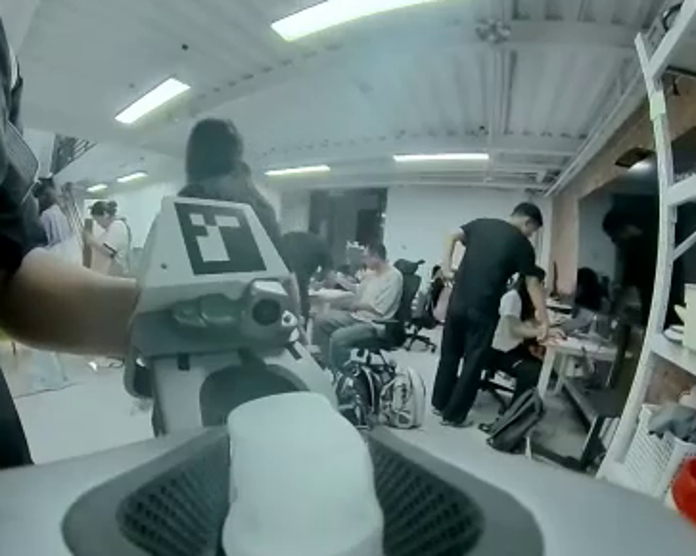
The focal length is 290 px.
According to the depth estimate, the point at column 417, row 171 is 462 centimeters from the camera.
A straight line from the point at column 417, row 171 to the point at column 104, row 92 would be 448 centimeters long.
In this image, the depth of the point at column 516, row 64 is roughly 203 centimeters.
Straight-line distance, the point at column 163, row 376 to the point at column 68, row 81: 382 centimeters.
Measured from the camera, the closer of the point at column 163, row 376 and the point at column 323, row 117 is the point at column 163, row 376.
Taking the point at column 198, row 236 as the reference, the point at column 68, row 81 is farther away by 165 centimeters.
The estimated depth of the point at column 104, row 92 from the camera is 220 centimeters.
